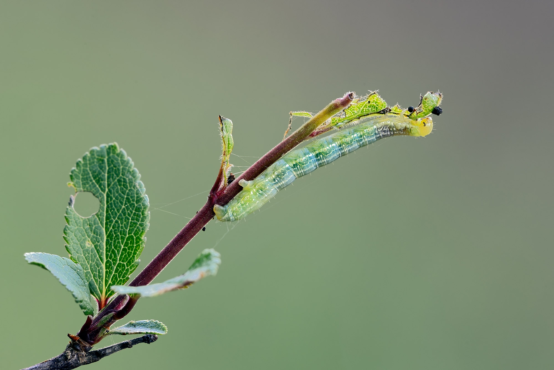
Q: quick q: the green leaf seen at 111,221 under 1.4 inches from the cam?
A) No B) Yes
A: A) No
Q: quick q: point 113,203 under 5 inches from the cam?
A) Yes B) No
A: A) Yes
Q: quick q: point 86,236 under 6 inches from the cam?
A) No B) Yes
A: B) Yes
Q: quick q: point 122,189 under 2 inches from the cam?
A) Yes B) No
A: B) No
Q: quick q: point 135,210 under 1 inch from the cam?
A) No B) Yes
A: A) No
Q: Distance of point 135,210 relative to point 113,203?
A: 0.1 inches.
